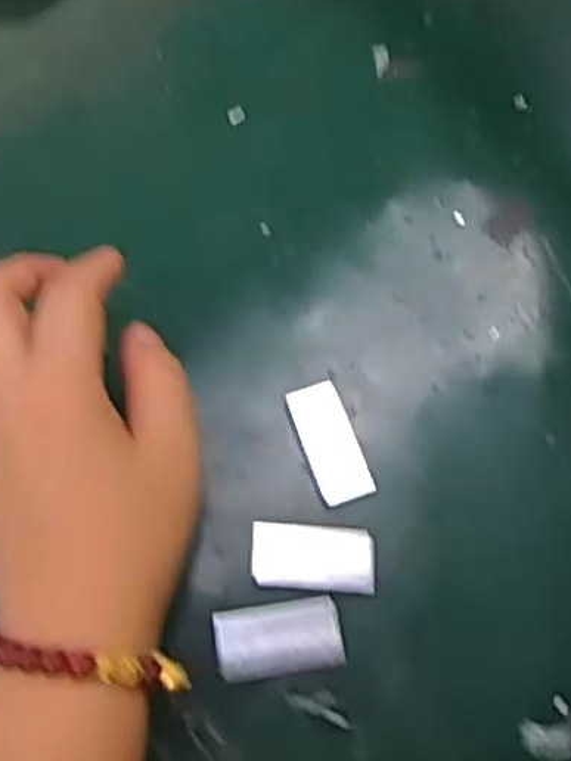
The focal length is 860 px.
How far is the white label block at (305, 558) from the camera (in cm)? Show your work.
Edges: (250, 554), (375, 563)
Physical span ≈ 4.5 cm
Span in the image = √((375 - 250)² + (563 - 554)²) = 125 px
Distance = focal length · physical span / span in the image = 860 · 4.5 / 125 = 31.0 cm
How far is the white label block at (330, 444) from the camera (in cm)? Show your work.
Edges: (306, 386), (353, 502)
Physical span ≈ 4.8 cm
Span in the image = √((353 - 306)² + (502 - 386)²) = 125 px
Distance = focal length · physical span / span in the image = 860 · 4.8 / 125 = 33.0 cm
